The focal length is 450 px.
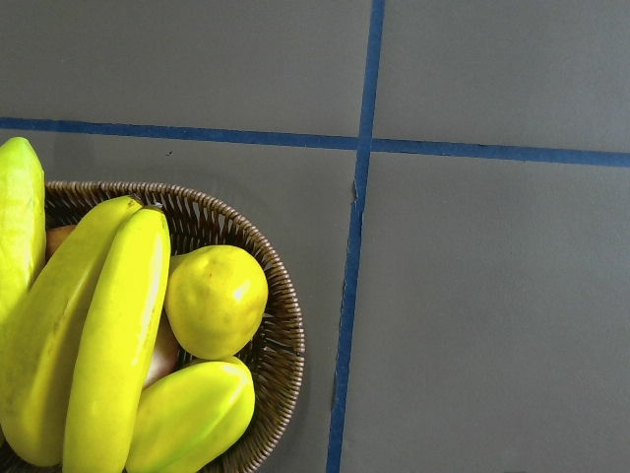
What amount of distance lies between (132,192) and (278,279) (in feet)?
0.41

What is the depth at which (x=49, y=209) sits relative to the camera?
359 mm

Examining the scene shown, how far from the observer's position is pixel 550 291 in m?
0.33

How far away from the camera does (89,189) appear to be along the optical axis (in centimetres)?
33.6

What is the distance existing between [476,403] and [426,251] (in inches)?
4.59

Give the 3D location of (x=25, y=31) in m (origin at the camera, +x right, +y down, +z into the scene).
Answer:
(-0.258, -0.181, 0.401)

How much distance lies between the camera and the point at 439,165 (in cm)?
34.4

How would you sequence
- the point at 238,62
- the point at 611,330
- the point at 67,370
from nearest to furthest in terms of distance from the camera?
1. the point at 67,370
2. the point at 611,330
3. the point at 238,62

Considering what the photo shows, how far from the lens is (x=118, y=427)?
26.2 centimetres

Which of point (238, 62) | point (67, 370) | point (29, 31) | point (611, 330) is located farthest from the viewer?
point (29, 31)

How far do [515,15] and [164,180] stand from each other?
0.30 metres

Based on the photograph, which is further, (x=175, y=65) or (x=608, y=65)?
(x=175, y=65)

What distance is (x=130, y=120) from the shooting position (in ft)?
1.25

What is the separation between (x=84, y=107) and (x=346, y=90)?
0.23 meters

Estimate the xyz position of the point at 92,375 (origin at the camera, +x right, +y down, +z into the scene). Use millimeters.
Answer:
(-126, 80, 256)

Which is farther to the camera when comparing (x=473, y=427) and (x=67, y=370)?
(x=473, y=427)

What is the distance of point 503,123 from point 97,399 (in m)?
0.33

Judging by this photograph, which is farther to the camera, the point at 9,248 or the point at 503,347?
the point at 503,347

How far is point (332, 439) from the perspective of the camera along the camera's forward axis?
347 millimetres

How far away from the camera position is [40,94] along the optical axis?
39.6cm

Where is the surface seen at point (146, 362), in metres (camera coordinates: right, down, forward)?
(-0.101, 0.075, 0.270)

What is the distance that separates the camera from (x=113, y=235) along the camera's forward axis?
0.30 meters

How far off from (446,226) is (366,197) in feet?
0.21
